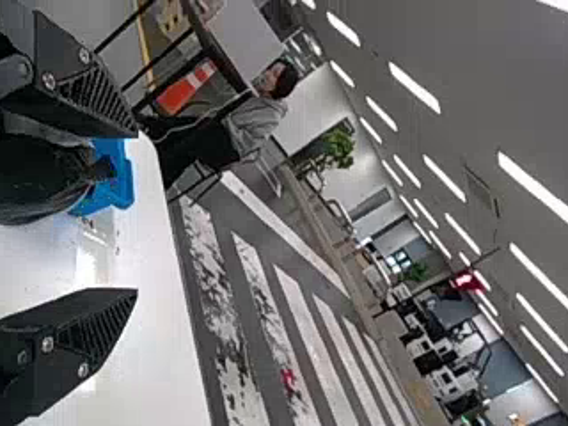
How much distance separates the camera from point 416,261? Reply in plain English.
The depth at point 416,261 is 916 centimetres.
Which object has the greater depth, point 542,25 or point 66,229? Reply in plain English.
Comparing point 66,229 and point 542,25, the more distant object is point 542,25.
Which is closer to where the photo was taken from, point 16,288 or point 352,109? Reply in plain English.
Looking at point 16,288 and point 352,109, the camera sits closer to point 16,288.
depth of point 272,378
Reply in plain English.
The z-distance from the camera to point 272,378 is 247 centimetres.
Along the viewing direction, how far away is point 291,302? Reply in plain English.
Point 291,302 has a depth from the camera of 378 centimetres.
